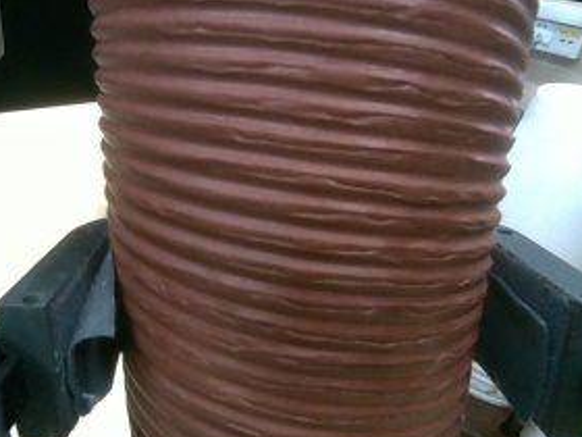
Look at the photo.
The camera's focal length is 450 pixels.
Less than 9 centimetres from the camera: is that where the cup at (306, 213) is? yes
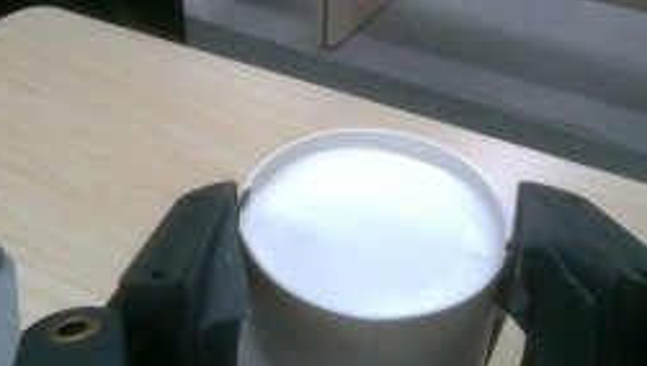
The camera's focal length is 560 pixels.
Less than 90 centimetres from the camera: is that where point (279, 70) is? no
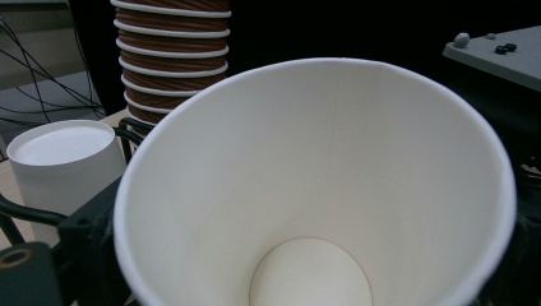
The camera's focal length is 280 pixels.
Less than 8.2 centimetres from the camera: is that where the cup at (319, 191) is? no
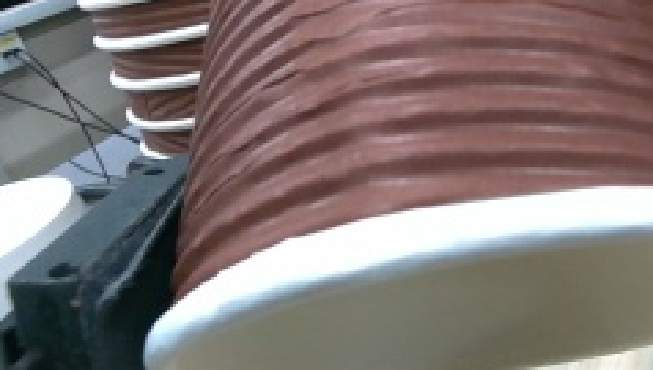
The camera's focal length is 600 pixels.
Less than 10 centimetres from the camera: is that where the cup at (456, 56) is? yes
